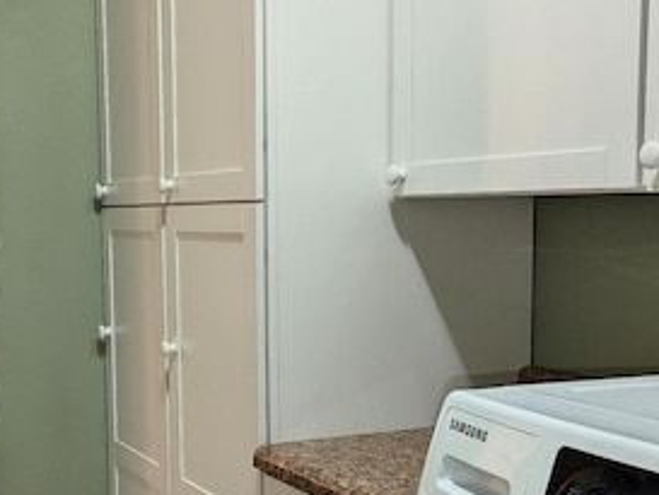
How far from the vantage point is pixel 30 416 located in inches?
101

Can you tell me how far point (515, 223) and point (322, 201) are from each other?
43cm

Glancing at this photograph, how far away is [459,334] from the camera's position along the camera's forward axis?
82.0 inches

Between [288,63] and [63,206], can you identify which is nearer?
[288,63]

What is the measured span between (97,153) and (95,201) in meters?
0.12

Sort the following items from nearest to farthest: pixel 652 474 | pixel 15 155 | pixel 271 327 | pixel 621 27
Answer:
pixel 652 474
pixel 621 27
pixel 271 327
pixel 15 155

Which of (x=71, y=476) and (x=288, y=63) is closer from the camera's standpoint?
(x=288, y=63)

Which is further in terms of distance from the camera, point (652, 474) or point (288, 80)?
point (288, 80)

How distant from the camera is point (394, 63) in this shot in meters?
1.97

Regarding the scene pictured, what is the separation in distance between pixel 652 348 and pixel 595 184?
1.49 ft

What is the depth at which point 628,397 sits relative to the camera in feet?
4.26

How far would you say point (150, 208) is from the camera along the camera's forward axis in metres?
2.32

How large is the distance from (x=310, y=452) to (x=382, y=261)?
391 mm

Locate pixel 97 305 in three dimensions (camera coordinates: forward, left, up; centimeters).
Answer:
(263, 59, -15)

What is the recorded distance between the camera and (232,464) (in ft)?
6.49

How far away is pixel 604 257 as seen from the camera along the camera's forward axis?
2.01 meters

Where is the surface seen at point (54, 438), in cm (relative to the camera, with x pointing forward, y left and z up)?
(259, 70, -49)

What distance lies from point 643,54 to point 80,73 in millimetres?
1488

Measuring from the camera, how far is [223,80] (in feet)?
6.53

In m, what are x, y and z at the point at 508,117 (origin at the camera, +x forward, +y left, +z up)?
(1.75, -0.28, 0.20)

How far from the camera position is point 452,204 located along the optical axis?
205cm

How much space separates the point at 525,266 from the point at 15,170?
1221 mm

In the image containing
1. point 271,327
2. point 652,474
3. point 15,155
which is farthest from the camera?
point 15,155
